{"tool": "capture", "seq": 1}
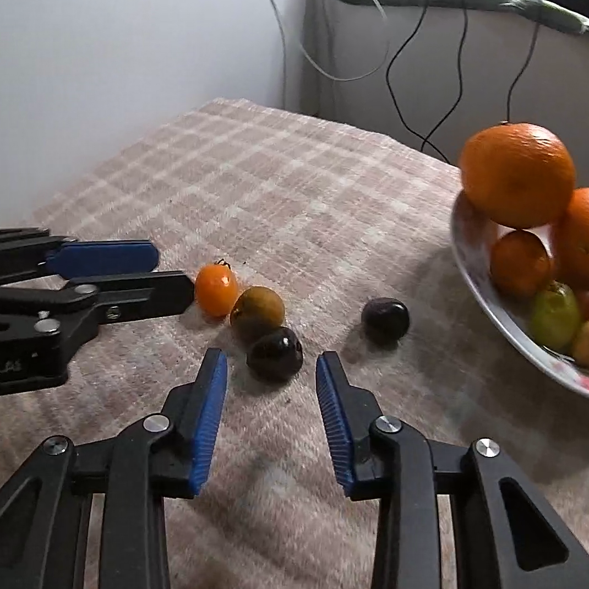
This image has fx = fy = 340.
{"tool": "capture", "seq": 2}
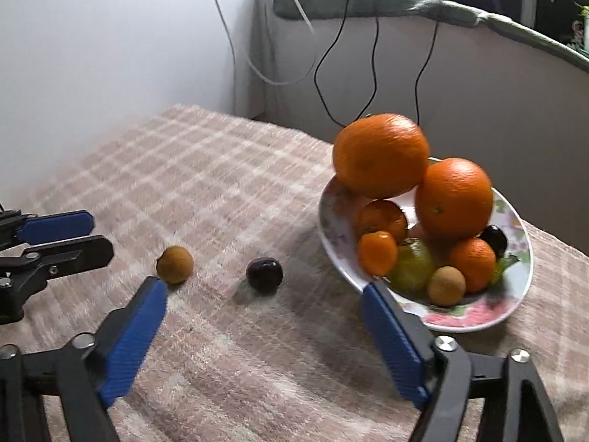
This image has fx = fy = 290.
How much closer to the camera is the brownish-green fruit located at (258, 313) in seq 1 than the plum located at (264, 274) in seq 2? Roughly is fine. 27mm
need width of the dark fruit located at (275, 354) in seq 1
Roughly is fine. 27mm
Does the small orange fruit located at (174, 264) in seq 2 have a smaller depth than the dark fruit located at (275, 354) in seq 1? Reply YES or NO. NO
